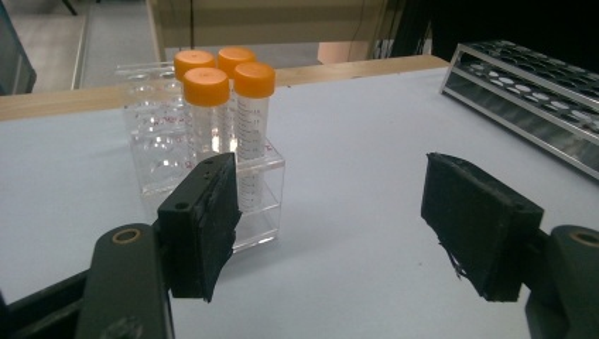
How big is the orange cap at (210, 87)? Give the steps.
Real span ≈ 2.0 cm
Opposite edges: (184, 87), (228, 87)
Span in pixels = 228 - 184 = 44 px
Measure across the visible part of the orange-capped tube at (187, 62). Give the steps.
Real span ≈ 2.0 cm
Opposite edges: (175, 68), (210, 53)
Span in pixels = √((210 - 175)² + (68 - 53)²) = 38 px
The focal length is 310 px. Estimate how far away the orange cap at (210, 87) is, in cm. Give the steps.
Distance = focal length · real span / span in pixels = 310 · 2.0 / 44 = 14.1 cm
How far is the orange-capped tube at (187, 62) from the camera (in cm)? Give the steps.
Distance = focal length · real span / span in pixels = 310 · 2.0 / 38 = 16.3 cm
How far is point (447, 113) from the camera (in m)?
0.410
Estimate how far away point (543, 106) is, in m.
0.353
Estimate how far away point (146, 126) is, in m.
0.200
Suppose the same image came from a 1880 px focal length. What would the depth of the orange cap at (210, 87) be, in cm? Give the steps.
Distance = focal length · real span / span in pixels = 1880 · 2.0 / 44 = 85.5 cm
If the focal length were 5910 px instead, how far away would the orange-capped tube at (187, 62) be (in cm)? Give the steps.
Distance = focal length · real span / span in pixels = 5910 · 2.0 / 38 = 311.1 cm
